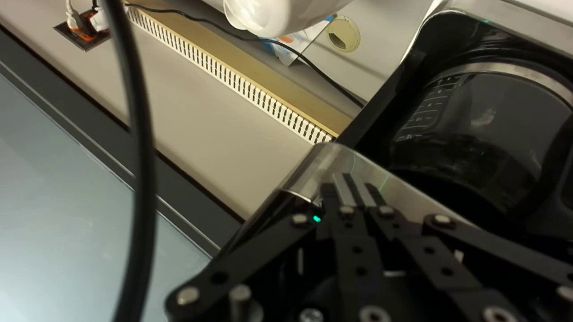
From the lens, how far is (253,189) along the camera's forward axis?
60.9 centimetres

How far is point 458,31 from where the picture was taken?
12.78 inches

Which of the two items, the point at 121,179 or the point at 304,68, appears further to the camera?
the point at 304,68

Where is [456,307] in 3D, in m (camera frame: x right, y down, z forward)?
(0.038, 0.033, 0.075)

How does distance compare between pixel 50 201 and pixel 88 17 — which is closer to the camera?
pixel 50 201

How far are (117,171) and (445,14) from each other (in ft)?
1.822

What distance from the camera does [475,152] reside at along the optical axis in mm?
256

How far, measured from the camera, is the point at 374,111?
31.8 centimetres

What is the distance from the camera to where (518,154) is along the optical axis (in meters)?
0.254

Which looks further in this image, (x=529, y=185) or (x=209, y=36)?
(x=209, y=36)

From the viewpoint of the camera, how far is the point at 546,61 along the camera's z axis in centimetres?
28.9

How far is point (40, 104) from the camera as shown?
0.670 metres

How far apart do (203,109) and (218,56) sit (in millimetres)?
120

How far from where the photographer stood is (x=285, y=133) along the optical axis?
2.222ft

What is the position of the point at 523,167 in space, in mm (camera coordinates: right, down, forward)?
(179, 4, 251)

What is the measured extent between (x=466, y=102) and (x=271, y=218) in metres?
0.207

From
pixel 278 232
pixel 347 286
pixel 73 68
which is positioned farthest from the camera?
pixel 73 68

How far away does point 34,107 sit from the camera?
70.0 cm

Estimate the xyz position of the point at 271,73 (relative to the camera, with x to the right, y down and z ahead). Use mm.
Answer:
(-38, -197, 723)

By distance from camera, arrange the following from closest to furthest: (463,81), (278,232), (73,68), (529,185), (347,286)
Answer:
(347,286), (278,232), (529,185), (463,81), (73,68)

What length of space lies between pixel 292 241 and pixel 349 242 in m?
0.019

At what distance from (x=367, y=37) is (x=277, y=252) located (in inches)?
23.83

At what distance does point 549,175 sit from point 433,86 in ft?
0.397
